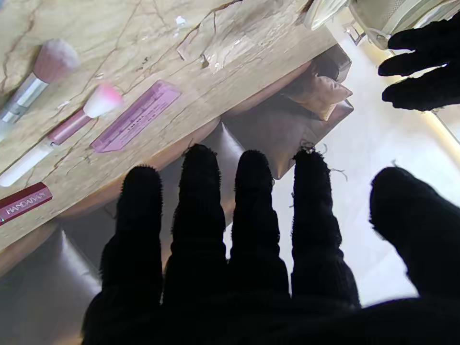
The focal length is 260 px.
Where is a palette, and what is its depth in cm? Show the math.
Pixel: (136, 116)
Opposite edges: (98, 152), (172, 84)
Span in the image = sqrt((172 - 98)^2 + (152 - 84)^2) = 100 px
Actual span ≈ 12.3 cm
Distance = focal length * actual span / span in the image = 260 * 12.3 / 100 = 32.0 cm
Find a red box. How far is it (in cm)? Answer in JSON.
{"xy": [3, 211], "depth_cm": 27.6}
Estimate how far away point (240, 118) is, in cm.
69.6
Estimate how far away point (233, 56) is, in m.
0.359
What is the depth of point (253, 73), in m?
0.525
